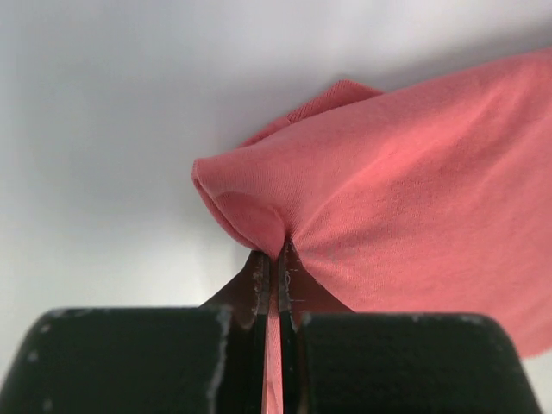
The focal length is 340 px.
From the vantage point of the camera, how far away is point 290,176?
12.8cm

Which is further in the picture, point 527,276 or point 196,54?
point 527,276

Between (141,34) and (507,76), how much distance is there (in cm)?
14.3

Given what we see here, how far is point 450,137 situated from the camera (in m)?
0.144

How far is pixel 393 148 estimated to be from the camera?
0.138 metres

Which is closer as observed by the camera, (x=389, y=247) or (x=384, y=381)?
(x=384, y=381)

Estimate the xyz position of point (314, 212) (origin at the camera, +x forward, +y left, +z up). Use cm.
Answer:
(14.2, -1.5, -0.2)

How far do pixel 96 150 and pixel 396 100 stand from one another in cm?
12.0

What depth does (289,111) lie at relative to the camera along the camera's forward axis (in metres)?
0.139

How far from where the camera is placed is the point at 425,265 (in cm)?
17.3

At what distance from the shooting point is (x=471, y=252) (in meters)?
0.176

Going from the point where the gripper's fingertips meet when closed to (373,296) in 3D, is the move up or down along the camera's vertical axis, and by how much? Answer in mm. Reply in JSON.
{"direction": "down", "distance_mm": 28}

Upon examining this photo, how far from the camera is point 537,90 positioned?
142 millimetres

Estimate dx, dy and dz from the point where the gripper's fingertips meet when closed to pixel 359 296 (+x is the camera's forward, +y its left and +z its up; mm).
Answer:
(22, -43, -27)

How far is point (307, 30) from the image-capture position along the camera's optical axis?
12.5 centimetres

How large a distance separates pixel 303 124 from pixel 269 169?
26 mm

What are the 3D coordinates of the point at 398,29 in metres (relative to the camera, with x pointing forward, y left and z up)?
(0.132, -0.048, 0.070)

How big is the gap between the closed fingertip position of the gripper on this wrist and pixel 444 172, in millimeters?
85

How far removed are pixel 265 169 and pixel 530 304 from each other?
190 millimetres

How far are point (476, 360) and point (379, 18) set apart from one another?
13.3 centimetres

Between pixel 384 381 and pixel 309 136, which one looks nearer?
pixel 384 381

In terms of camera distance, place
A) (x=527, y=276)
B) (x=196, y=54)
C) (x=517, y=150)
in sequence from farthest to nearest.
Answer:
(x=527, y=276), (x=517, y=150), (x=196, y=54)

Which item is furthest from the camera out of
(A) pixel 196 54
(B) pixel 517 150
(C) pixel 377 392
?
(B) pixel 517 150

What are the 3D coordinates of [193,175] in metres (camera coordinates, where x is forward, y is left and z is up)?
(0.129, 0.032, 0.012)

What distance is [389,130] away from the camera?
132 millimetres

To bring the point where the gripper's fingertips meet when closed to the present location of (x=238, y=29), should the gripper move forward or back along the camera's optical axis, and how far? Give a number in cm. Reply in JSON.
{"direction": "back", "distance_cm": 2.9}

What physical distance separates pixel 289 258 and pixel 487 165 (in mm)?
106
